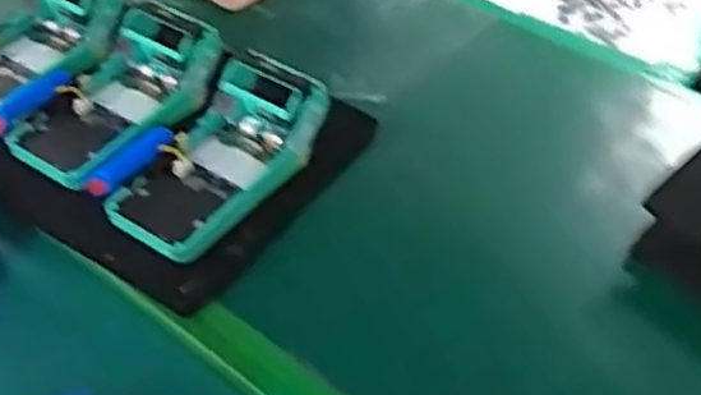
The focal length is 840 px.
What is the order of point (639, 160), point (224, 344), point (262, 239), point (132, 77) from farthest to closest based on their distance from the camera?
point (639, 160) → point (132, 77) → point (262, 239) → point (224, 344)

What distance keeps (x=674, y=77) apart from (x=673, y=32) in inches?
2.50

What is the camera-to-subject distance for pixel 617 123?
2.537 ft

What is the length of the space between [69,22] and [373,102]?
259 mm

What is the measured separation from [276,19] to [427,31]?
0.14 meters

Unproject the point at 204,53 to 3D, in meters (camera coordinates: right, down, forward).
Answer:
(-0.112, -0.111, 0.648)

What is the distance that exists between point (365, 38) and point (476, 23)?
118 mm

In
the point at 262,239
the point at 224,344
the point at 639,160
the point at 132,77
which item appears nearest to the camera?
the point at 224,344

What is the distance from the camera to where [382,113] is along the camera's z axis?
723 mm

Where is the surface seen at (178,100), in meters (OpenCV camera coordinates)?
(-0.135, -0.076, 0.654)

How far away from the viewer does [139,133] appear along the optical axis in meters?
0.61

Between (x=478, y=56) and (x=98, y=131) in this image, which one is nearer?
(x=98, y=131)

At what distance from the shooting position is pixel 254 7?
78.8 centimetres

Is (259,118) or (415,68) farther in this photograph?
(415,68)

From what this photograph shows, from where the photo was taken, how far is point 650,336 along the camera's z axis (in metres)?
0.59

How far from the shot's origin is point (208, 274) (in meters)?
0.56

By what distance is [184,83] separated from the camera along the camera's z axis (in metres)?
0.65

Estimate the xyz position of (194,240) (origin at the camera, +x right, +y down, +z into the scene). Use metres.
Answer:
(-0.103, 0.029, 0.551)

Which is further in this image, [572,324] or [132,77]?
[132,77]

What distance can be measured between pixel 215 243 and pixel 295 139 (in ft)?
0.34

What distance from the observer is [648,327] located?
1.949 feet

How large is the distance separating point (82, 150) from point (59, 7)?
14.6 centimetres

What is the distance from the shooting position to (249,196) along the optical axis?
580 millimetres
